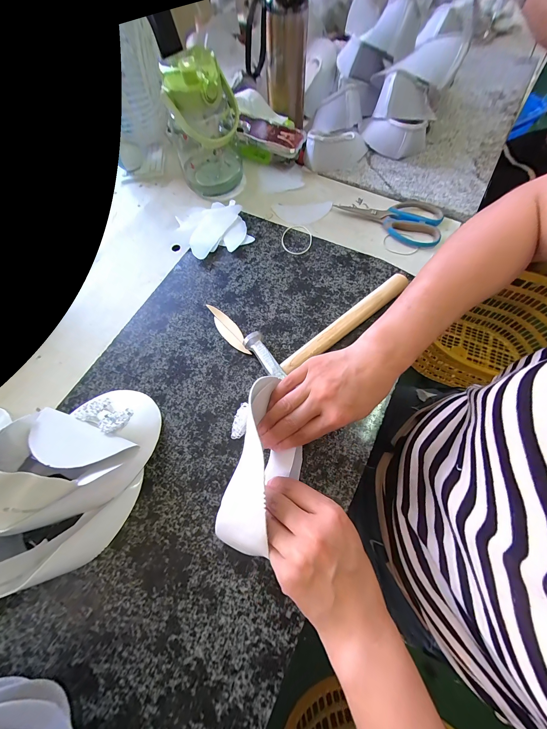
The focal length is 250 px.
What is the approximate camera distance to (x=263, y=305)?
38.2cm

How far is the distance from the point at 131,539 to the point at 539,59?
1194 millimetres

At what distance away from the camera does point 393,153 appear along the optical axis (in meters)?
0.497

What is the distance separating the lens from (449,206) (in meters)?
0.450

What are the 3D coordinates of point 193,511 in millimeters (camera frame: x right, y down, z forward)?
(-90, 165, 284)

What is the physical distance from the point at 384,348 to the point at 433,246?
0.293m

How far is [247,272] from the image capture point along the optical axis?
406 millimetres

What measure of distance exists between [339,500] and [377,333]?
0.615 feet

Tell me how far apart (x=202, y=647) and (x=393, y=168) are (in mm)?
767

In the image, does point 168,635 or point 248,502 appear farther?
point 168,635

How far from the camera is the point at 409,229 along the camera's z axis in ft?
1.448

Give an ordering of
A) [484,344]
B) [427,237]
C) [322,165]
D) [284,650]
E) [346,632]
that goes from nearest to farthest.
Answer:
[346,632], [284,650], [427,237], [322,165], [484,344]

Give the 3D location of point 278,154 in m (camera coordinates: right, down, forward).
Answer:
(0.011, -0.418, 0.502)

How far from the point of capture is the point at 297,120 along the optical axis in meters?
0.582

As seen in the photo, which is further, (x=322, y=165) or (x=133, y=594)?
(x=322, y=165)

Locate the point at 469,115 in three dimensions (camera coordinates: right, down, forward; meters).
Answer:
(0.425, -0.539, 0.546)

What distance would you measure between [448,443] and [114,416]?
14.86 inches

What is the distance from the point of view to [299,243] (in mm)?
423

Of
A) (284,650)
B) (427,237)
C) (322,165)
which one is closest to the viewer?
(284,650)

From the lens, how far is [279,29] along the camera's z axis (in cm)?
46.4

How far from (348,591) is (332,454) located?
12.8cm

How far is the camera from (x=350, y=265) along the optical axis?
399 millimetres

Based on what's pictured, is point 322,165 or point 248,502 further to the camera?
point 322,165
